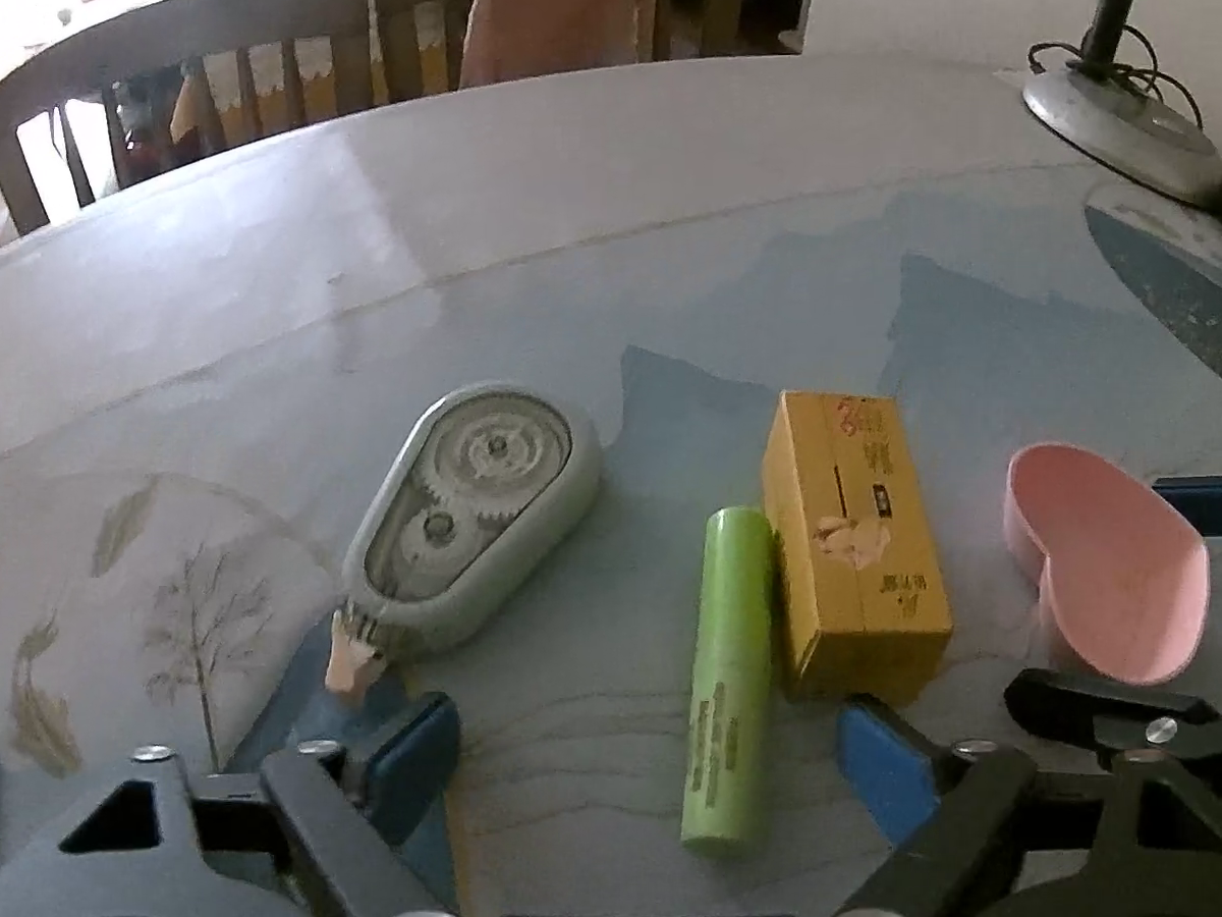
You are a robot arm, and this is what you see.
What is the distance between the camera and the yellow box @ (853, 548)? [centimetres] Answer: 16.0
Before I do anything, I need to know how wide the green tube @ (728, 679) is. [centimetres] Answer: 1.8
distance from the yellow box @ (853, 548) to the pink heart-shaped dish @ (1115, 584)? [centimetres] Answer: 8.4
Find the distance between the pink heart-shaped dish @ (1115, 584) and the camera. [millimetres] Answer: 178
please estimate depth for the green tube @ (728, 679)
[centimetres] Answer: 15.8
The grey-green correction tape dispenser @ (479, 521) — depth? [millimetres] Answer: 179
